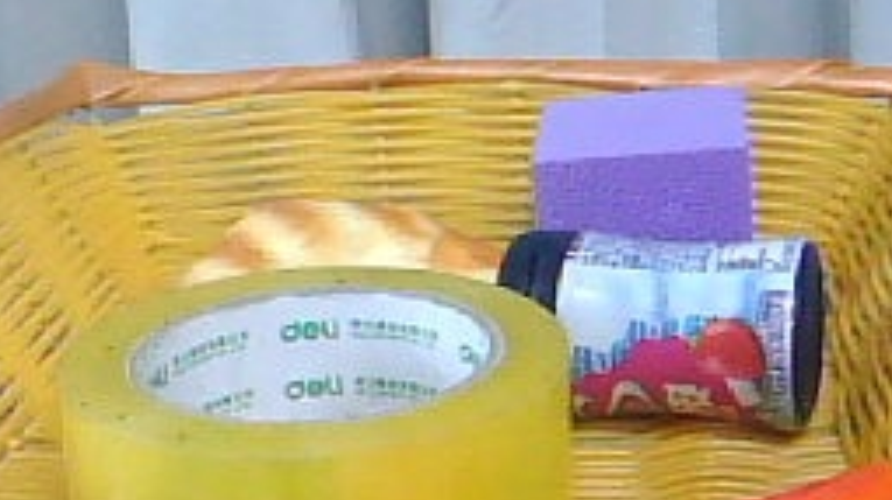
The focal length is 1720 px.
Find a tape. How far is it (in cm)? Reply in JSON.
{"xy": [306, 445], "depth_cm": 32.5}
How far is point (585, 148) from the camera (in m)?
0.471
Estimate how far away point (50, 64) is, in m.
0.783
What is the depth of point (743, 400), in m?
0.419
